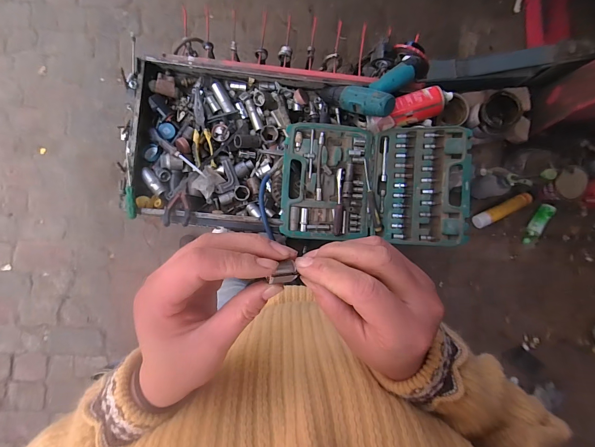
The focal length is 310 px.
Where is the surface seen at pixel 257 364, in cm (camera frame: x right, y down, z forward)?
(-3.5, 12.5, 27.4)

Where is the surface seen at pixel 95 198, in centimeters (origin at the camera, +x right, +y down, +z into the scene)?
(-89.3, -11.0, 137.1)

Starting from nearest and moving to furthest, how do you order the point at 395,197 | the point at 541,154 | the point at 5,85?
the point at 395,197 < the point at 541,154 < the point at 5,85

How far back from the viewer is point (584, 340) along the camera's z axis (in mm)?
1460

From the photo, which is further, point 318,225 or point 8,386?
point 8,386

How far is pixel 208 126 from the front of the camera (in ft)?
2.332

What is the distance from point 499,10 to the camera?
140.4 centimetres

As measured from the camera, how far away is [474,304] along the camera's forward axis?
1377 millimetres

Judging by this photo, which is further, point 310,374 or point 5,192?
point 5,192

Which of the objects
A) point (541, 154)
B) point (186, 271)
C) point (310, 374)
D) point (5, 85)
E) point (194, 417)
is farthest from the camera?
point (5, 85)

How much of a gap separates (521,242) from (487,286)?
247 millimetres

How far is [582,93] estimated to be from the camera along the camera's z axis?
44.88 inches

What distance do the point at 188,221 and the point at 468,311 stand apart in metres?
1.277

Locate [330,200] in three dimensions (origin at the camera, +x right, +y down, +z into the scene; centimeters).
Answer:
(7.4, -5.1, 68.4)

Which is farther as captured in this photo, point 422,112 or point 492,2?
point 492,2

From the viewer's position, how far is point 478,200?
1303 mm

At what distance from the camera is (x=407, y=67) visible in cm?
66.2

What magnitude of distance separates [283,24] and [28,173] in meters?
1.299

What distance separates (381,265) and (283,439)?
13.8 cm

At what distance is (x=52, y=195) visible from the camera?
53.30 inches

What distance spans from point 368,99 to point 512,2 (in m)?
1.336

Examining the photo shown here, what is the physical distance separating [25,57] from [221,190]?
4.516 ft

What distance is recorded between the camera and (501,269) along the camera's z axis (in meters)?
1.418
